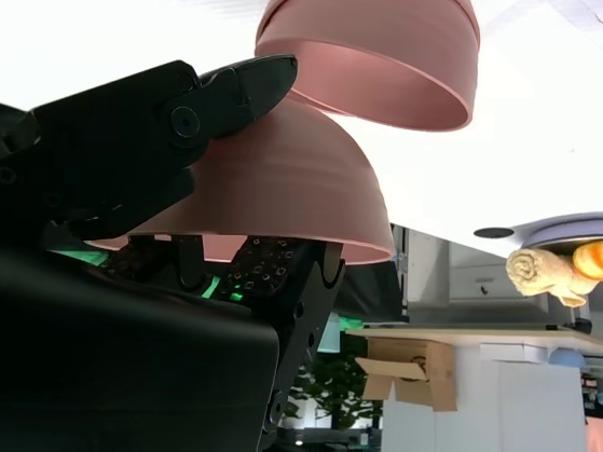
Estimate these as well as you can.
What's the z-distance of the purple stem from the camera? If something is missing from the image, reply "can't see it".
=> can't see it
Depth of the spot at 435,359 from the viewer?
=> 1.87 m
